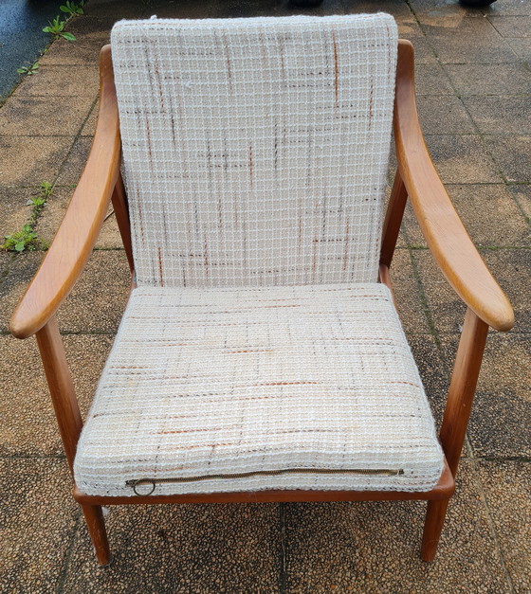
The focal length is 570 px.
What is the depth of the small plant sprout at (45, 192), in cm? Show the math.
Edges: (46, 181), (46, 200)
True size ≈ 9.3 cm
Size in the image = 200 - 181 = 19 px
Depth = focal length × true size / size in the image = 570 × 9.3 / 19 = 279.0 cm
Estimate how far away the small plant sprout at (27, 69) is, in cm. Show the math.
Edges: (17, 73), (38, 65)
True size ≈ 16.1 cm
Size in the image = √((38 - 17)² + (73 - 65)²) = 22 px
Depth = focal length × true size / size in the image = 570 × 16.1 / 22 = 417.1 cm
